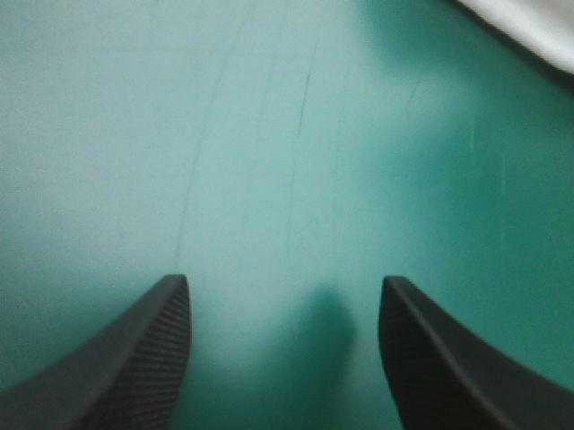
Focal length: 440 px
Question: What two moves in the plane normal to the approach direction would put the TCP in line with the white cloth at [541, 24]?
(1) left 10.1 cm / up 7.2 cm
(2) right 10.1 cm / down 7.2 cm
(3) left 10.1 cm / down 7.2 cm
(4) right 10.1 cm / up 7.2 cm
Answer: 4

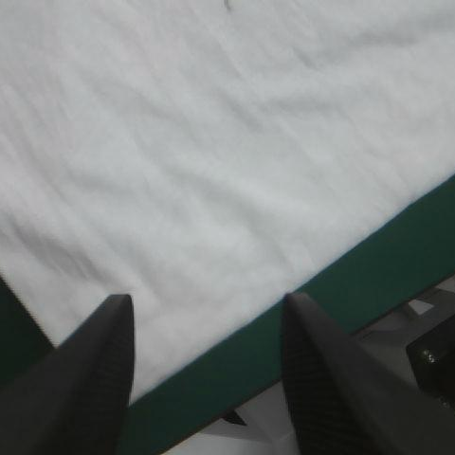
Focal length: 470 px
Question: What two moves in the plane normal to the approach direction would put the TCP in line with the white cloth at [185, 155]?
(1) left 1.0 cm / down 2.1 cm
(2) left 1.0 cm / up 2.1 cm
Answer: 2

